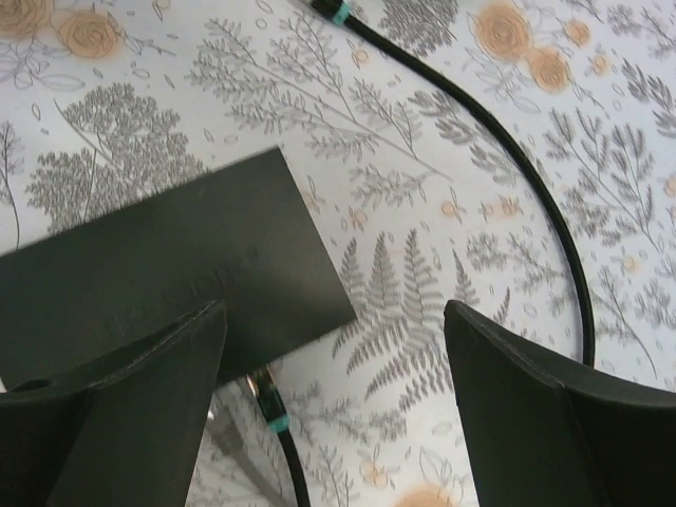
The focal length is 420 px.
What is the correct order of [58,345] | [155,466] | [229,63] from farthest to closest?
[229,63]
[58,345]
[155,466]

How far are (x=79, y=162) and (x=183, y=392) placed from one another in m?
0.170

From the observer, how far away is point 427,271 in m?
0.250

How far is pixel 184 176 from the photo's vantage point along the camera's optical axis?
8.96 inches

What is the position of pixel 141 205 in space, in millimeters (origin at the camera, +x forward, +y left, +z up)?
(199, 95, 25)

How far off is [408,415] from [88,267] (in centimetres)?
18.7

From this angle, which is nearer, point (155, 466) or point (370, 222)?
point (155, 466)

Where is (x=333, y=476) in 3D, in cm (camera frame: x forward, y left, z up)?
(23.1, 0.3, -12.3)

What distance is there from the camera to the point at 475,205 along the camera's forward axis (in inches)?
10.22

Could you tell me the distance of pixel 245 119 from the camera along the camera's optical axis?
9.30 inches

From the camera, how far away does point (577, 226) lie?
0.273 metres

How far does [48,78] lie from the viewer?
0.218 metres

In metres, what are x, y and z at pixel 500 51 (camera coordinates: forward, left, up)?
(0.272, -0.107, 0.137)

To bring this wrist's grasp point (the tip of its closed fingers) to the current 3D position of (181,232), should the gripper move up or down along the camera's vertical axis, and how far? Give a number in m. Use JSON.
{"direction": "up", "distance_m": 0.031}

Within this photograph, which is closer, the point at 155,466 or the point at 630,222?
the point at 155,466

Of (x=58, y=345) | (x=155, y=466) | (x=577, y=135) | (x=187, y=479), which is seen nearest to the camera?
(x=155, y=466)

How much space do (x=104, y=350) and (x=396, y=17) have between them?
25.2cm

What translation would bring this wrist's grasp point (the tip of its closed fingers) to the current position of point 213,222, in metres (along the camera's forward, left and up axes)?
(0.055, 0.060, 0.037)

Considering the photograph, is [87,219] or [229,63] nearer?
[87,219]

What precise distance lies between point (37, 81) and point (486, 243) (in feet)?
0.883

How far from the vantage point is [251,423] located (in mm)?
225

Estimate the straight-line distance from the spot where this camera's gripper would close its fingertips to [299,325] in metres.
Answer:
0.064

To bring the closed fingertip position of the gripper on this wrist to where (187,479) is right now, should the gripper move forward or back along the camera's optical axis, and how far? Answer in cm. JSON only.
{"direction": "back", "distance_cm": 3.7}

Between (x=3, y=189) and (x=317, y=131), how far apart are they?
0.550ft

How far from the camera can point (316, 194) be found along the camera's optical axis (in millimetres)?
241

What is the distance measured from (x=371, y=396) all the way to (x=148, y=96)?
8.25 inches

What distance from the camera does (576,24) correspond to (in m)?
0.285
